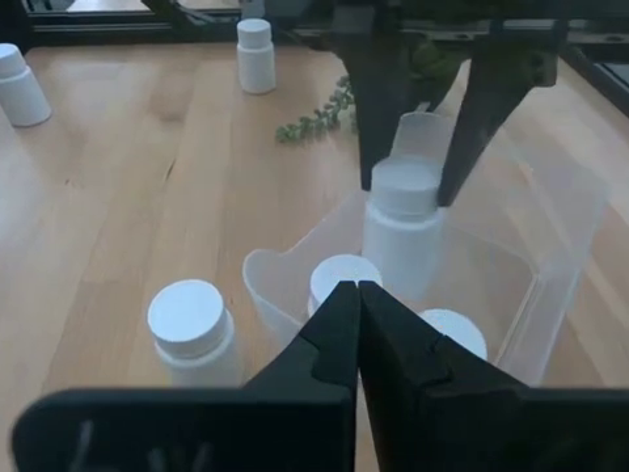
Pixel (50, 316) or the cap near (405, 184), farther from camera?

Pixel (50, 316).

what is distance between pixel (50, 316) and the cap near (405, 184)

Roughly 243 millimeters.

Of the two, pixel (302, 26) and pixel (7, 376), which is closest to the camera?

Pixel (302, 26).

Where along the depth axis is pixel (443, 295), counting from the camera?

Roughly 293 millimeters.

